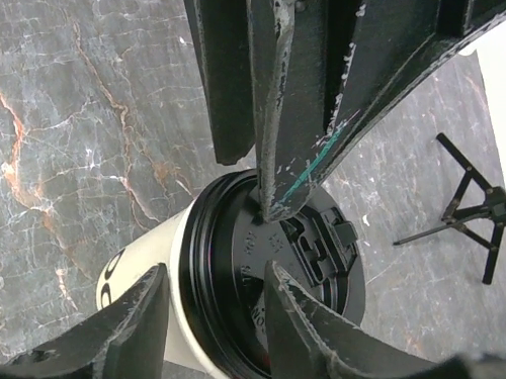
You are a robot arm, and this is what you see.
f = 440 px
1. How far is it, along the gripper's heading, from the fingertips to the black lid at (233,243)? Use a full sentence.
In the pointing direction, the distance still to close between the jaws and the black lid at (233,243) is 1.3 centimetres.
